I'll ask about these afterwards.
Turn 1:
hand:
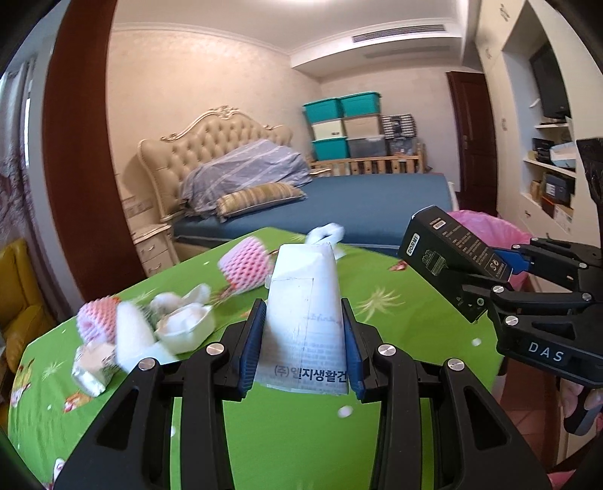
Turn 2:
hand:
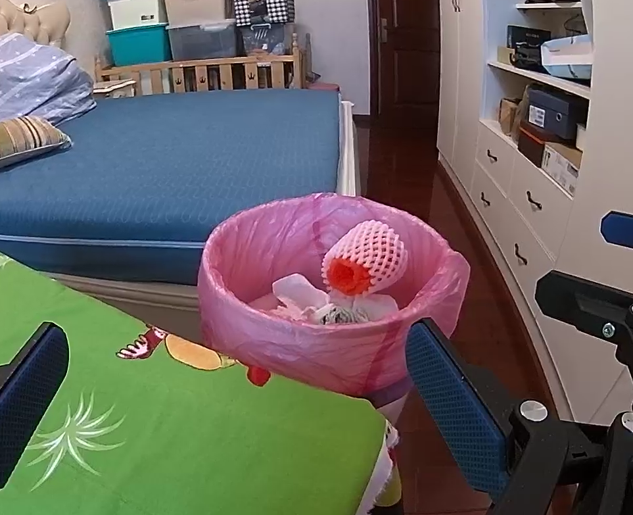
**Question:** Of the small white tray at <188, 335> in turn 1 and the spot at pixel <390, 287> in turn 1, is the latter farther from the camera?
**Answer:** Yes

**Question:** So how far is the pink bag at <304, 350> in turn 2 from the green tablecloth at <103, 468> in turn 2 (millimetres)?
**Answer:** 156

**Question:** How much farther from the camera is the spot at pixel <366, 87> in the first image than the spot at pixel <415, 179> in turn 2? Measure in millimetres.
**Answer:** 704

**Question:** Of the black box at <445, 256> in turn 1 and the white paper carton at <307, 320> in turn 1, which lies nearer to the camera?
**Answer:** white paper carton

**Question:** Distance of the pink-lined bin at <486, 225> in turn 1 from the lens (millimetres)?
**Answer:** 406

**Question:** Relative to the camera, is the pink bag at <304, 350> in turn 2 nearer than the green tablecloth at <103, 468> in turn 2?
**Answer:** No

